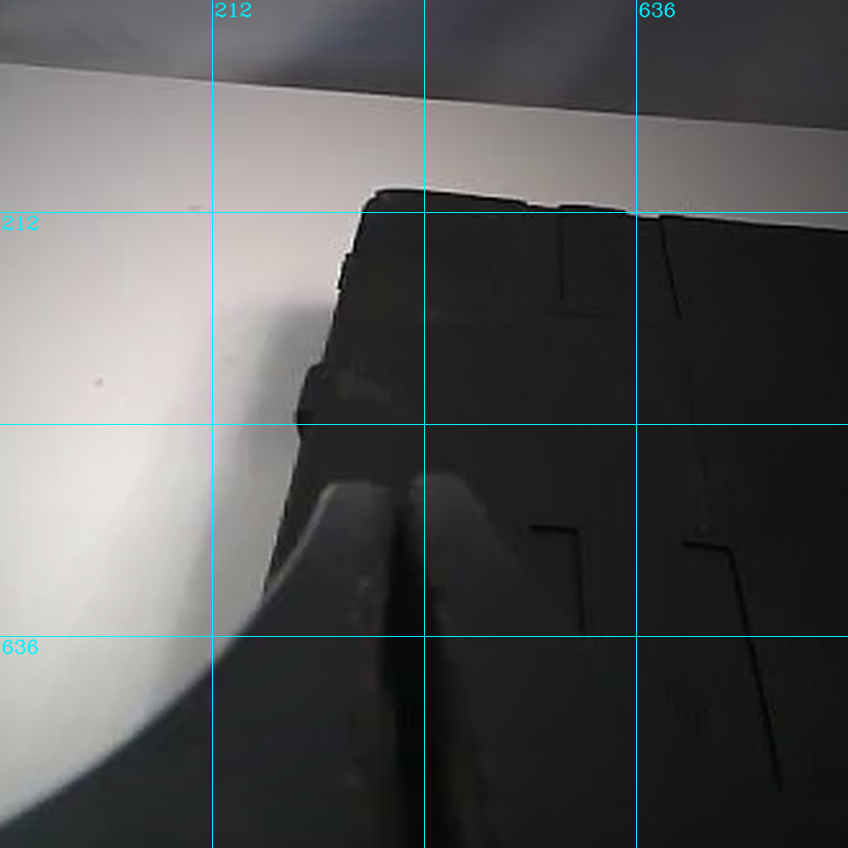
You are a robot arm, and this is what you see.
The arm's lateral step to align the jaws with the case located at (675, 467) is 2.9 in right.
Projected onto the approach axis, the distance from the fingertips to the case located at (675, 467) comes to 7.4 in.
